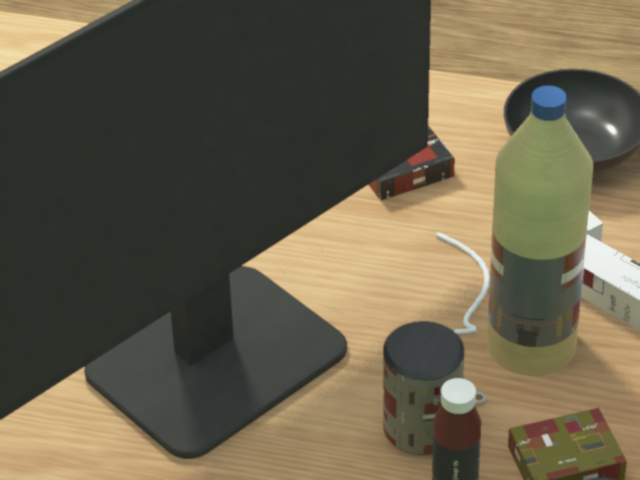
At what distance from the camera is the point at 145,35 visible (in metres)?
1.68

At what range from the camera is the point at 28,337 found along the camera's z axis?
5.823ft

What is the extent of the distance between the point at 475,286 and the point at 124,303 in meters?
0.40

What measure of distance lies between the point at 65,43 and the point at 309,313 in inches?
19.99

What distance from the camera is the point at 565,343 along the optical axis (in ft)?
6.45

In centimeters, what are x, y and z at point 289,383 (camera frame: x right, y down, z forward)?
(-2.9, 13.8, 196.7)

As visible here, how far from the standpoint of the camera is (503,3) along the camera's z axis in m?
3.53

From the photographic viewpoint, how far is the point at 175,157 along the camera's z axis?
1792mm

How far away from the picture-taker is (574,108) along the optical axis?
225.8 centimetres

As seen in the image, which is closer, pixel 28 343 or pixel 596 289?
pixel 28 343

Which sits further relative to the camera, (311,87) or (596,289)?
(596,289)

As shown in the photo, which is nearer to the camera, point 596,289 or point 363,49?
point 363,49

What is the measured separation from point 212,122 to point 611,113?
0.60 metres

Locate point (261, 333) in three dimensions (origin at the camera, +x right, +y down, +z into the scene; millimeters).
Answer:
(-58, 92, 2016)

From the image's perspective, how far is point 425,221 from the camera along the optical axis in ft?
7.04

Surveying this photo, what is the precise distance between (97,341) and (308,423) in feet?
0.75

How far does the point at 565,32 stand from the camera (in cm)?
346.9
